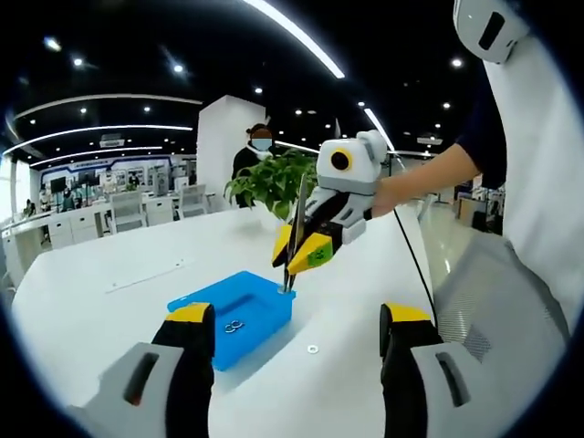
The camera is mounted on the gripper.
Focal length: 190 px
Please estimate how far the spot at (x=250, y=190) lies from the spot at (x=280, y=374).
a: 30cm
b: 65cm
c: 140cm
b
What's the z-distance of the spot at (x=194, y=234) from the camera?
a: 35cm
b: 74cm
b
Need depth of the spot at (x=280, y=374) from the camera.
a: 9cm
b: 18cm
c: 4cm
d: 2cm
b
